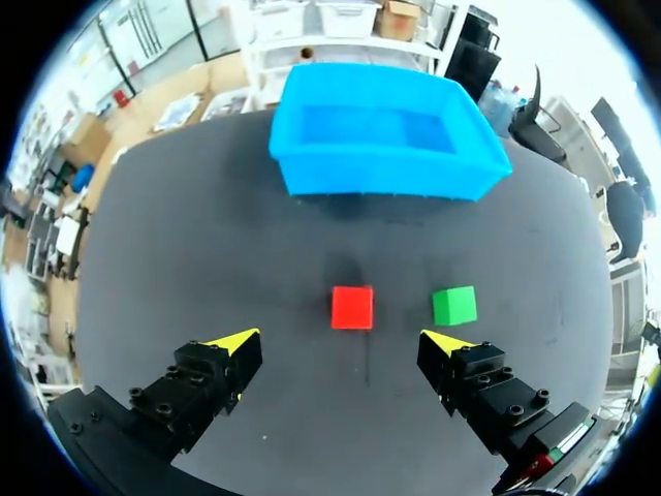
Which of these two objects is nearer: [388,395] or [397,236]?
[388,395]

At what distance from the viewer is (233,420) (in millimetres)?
143

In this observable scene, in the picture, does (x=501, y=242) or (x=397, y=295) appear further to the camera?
(x=501, y=242)

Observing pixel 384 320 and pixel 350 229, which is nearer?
pixel 384 320

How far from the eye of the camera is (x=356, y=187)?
0.675ft

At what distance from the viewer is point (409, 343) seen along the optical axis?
17.6cm

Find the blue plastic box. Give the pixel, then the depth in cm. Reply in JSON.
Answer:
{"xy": [382, 171], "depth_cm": 17.8}

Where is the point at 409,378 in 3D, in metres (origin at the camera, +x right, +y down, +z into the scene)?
(0.063, 0.114, 0.166)

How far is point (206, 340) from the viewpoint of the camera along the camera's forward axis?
0.165m

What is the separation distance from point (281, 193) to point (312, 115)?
0.129m

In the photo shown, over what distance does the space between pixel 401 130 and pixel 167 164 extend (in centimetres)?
33.3

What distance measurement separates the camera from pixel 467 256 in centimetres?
20.3

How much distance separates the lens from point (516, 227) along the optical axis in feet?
0.719

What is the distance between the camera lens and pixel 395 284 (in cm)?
19.1

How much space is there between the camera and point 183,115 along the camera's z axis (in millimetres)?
891

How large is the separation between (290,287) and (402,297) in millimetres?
100

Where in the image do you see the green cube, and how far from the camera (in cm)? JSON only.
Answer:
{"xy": [453, 306], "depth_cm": 15.9}

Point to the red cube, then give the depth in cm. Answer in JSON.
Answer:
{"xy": [351, 306], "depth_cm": 15.7}

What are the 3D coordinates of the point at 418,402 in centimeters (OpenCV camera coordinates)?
(7.4, 14.0, 15.9)

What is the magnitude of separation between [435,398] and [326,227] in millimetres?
198
